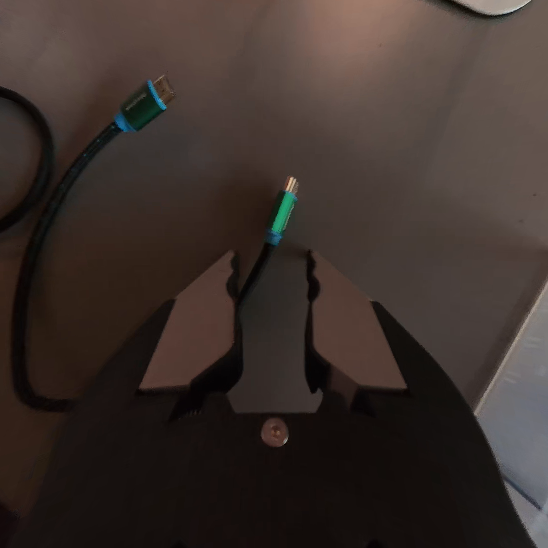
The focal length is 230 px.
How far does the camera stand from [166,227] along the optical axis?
163 millimetres

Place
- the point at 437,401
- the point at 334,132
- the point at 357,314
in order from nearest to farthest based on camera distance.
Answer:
the point at 437,401
the point at 357,314
the point at 334,132

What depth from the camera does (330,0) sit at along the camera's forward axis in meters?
0.166

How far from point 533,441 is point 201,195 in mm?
223

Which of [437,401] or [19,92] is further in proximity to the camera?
[19,92]

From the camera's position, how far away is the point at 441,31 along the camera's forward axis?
0.523 feet

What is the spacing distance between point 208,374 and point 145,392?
0.054ft

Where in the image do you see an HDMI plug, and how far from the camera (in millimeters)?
(284, 212), 140 millimeters

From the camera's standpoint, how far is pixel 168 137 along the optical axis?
167 millimetres

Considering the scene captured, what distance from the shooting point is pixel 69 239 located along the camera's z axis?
16.6 centimetres

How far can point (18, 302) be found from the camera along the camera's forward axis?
6.32 inches

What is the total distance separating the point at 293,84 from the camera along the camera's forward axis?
0.164m

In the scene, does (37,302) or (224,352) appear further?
(37,302)

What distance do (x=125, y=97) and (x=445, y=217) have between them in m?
0.244

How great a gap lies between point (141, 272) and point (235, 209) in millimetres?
79

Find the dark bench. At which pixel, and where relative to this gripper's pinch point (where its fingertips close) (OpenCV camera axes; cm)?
(385, 148), offset (7.7, -7.2, 0.4)

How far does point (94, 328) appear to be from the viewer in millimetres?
161

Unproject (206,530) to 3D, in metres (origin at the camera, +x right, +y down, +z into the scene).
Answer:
(-0.011, 0.042, 0.038)

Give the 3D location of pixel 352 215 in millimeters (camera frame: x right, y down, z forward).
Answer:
(53, -40, 156)
